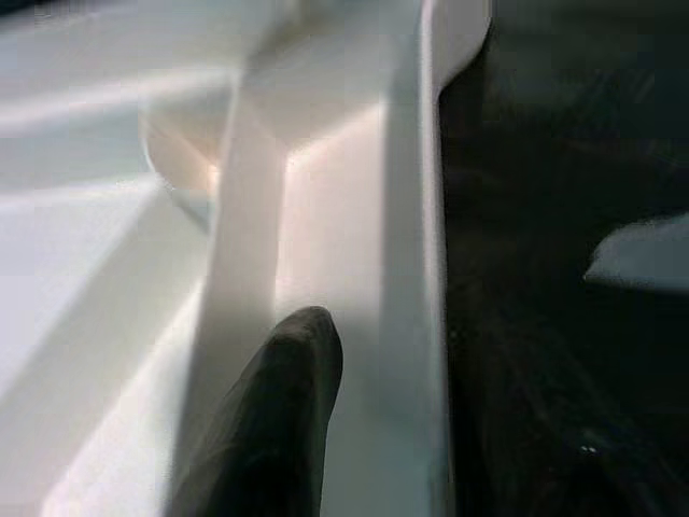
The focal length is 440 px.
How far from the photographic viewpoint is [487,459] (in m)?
0.069

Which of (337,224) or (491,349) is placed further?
(337,224)

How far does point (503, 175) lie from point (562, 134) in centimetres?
2.2

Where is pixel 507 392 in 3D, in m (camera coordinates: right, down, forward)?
(0.024, 0.021, 0.066)

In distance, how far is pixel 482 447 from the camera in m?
0.071

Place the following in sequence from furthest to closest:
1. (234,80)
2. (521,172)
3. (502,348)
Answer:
(234,80) → (521,172) → (502,348)

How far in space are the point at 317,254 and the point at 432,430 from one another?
7.7 centimetres

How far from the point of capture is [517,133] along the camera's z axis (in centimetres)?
12.9

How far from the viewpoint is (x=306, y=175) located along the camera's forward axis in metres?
0.160

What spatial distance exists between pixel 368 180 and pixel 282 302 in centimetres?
5.0

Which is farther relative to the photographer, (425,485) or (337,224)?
(337,224)

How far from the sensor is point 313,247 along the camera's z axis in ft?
0.479

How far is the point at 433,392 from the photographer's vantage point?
8.1 cm

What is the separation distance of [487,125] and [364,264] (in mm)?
56

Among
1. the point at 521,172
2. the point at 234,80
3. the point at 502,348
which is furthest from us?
the point at 234,80

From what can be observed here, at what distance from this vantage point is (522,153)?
0.125 meters

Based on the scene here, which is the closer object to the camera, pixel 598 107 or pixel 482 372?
pixel 482 372

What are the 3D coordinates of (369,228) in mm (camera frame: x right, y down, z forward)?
(6, -9, 141)

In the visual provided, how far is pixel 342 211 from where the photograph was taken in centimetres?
14.8

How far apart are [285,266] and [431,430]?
0.081 meters

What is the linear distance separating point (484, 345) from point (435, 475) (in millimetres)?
25

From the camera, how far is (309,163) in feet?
0.532

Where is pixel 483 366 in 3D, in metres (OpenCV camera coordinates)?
(0.022, 0.018, 0.073)
